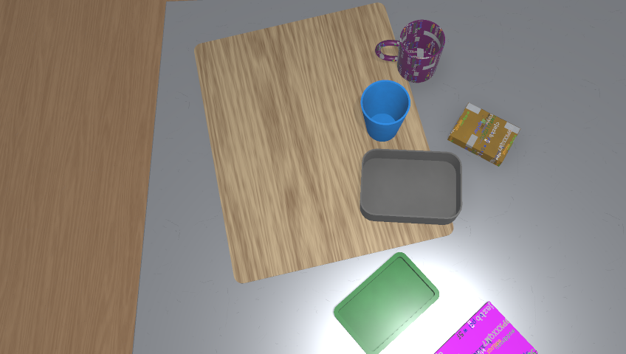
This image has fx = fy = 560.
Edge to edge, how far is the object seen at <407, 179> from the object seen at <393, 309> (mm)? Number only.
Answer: 53
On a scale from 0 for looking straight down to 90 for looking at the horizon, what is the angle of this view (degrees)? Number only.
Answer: 18
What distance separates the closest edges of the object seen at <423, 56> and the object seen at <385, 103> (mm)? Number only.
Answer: 62
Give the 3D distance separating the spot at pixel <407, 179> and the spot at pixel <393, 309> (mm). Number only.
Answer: 218
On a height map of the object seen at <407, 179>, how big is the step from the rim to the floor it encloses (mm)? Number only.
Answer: 40
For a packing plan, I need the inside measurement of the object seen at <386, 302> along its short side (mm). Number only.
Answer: 81
